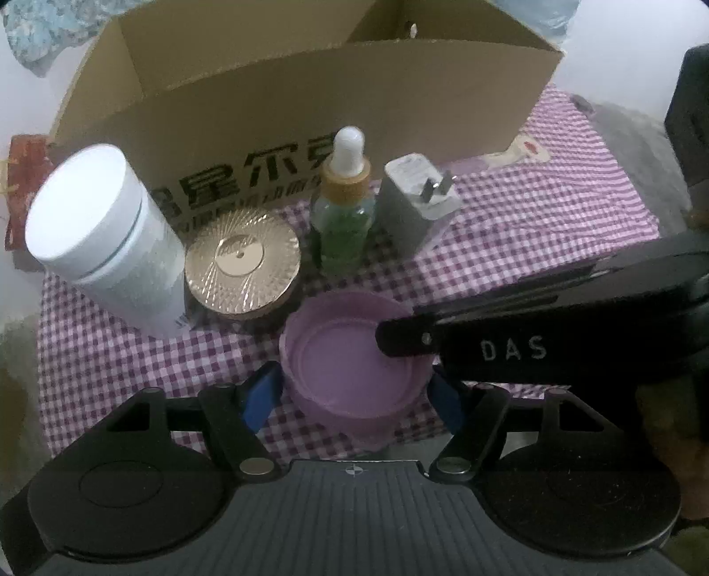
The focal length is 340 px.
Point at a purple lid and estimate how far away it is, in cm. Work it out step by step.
Position in the image: (350, 355)
Endpoints: (328, 428), (379, 293)
Size in pixels = √((379 - 328)² + (428 - 293)²) = 144 px
Actual size ≈ 6.5 cm
Distance = focal length · actual size / size in pixels = 340 · 6.5 / 144 = 15.3 cm
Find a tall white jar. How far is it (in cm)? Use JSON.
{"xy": [102, 238], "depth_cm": 7.9}
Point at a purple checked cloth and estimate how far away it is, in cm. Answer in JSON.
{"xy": [523, 230], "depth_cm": 20.9}
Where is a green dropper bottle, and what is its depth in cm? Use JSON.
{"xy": [343, 208], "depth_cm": 12.9}
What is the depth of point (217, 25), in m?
0.21
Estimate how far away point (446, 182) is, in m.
0.15
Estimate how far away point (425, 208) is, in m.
0.16
